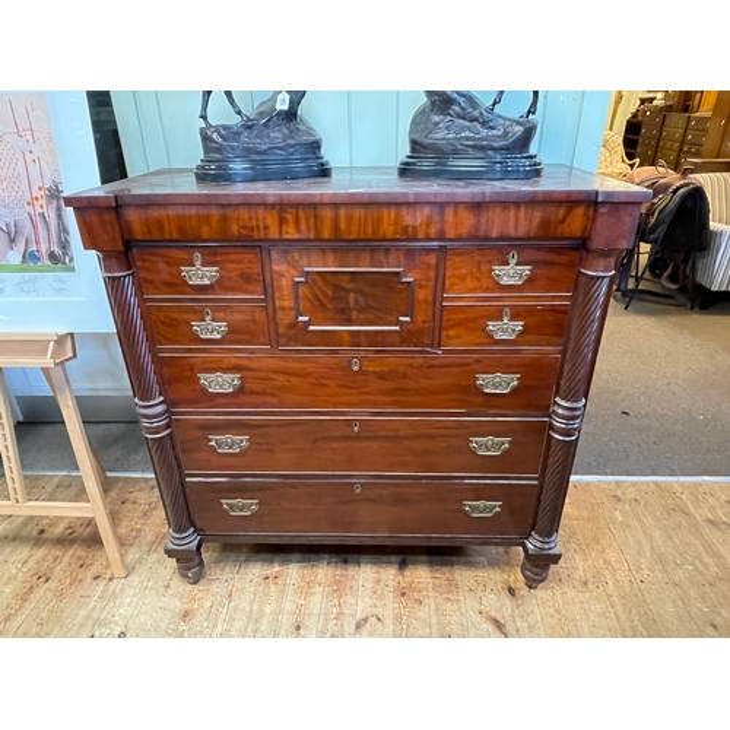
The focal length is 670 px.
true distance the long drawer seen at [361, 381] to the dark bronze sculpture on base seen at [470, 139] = 0.6m.
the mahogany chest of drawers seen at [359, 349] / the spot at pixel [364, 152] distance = 0.7m.
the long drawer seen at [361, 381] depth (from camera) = 1.6m.
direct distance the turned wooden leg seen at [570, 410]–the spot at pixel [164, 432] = 1.0m.
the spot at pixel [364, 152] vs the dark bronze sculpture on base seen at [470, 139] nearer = The dark bronze sculpture on base seen at [470, 139].
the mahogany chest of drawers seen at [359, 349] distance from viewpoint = 1.6m.
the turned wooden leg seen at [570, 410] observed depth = 1.6m.
